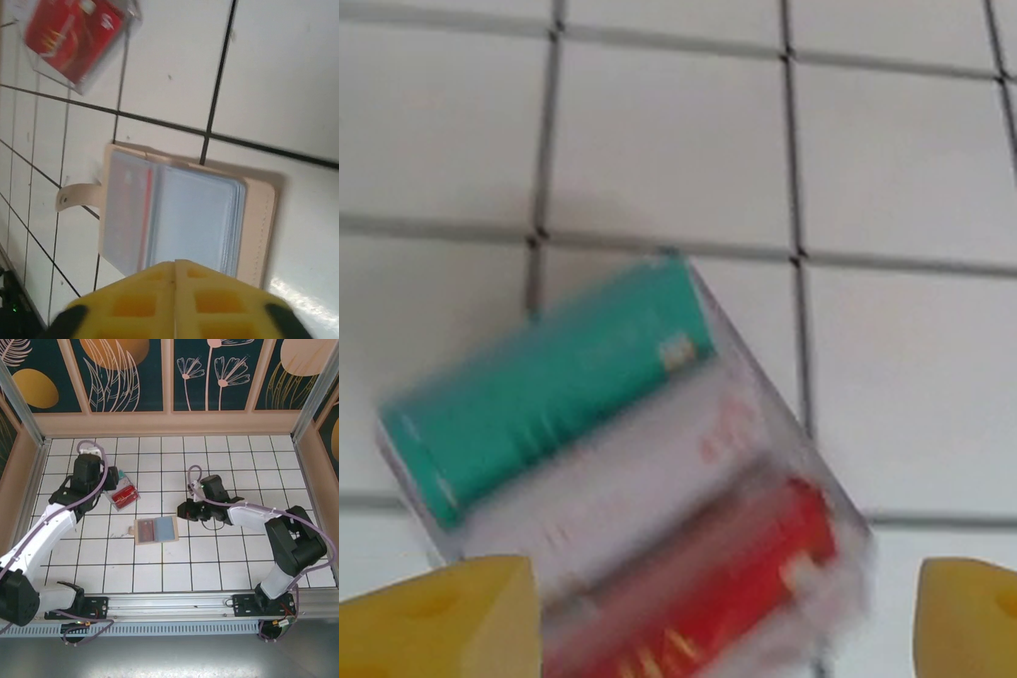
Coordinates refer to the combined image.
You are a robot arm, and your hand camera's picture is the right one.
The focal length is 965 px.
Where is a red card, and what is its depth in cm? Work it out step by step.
Location: (682, 623)
Edge pixels: (653, 555), (723, 649)
Size in the image = sqrt((723 - 653)^2 + (649 - 555)^2) = 117 px
Real size: about 3.3 cm
Distance = focal length * real size / size in the image = 965 * 3.3 / 117 = 27.2 cm
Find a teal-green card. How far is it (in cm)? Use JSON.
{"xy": [553, 392], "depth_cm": 26.5}
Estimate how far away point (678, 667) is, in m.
0.256
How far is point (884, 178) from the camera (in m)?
0.395
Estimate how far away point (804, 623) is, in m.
0.284
